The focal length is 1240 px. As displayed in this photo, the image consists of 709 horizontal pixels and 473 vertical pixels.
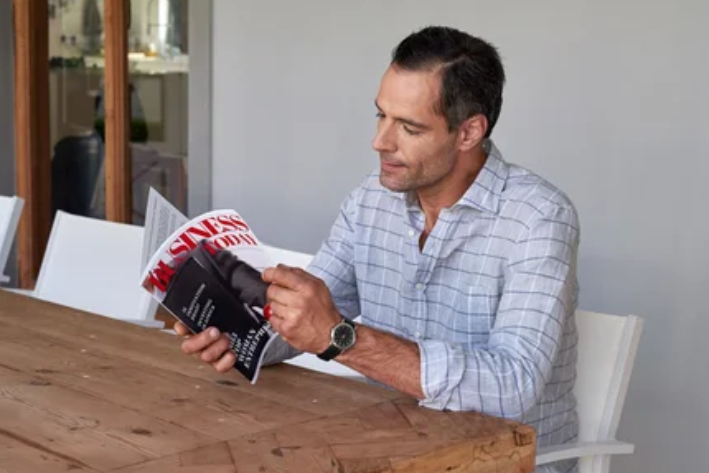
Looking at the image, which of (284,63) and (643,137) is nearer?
(643,137)

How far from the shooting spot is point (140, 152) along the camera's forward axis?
4.94 m

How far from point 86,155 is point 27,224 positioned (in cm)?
46

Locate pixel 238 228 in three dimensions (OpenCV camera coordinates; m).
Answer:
(-0.18, -0.01, 1.89)

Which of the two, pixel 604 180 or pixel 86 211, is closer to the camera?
pixel 604 180

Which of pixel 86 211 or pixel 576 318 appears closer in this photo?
pixel 576 318

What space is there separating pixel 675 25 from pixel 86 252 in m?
1.55

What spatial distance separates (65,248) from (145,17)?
1882 mm

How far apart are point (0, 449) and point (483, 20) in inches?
86.3

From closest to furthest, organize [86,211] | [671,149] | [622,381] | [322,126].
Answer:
[622,381]
[671,149]
[322,126]
[86,211]

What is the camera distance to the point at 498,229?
2.07 meters

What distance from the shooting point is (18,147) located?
5.61 meters

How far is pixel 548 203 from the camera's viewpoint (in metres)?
2.03

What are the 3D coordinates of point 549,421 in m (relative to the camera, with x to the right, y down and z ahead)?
(0.33, 0.31, 2.09)

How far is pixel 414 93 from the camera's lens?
2064 millimetres

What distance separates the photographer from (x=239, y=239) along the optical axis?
1877 millimetres

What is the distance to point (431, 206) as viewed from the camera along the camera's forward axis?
2.20 meters

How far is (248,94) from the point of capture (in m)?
4.22

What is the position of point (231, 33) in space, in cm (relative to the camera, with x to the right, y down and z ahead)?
(-42, -69, 425)

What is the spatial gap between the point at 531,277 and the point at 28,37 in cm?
409

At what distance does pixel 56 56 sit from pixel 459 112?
373 cm

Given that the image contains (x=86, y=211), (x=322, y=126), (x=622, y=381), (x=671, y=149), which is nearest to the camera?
(x=622, y=381)

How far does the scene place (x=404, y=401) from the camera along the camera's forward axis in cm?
186
